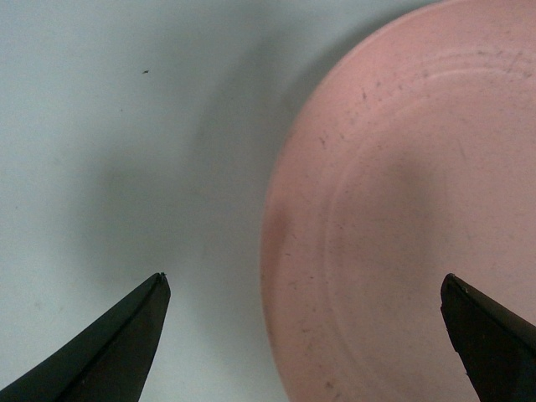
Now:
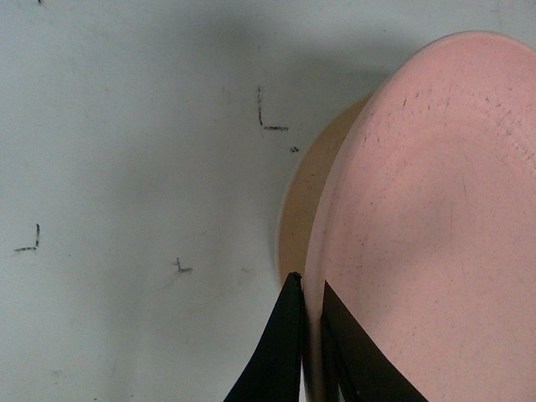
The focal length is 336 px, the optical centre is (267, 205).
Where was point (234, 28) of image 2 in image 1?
out of view
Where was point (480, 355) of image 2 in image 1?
out of view
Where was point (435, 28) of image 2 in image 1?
out of view
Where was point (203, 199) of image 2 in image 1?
out of view
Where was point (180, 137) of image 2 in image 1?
out of view
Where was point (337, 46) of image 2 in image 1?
out of view
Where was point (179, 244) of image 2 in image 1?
out of view
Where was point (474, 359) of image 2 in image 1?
out of view
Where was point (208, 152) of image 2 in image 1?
out of view
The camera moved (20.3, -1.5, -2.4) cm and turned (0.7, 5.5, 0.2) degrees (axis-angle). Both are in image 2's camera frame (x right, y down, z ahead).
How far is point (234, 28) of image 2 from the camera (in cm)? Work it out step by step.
In image 1: out of view, so can't triangulate
Depth by eye: about 23.0 cm
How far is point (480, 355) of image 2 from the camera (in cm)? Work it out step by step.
In image 1: out of view, so can't triangulate
Depth by eye: about 15.2 cm
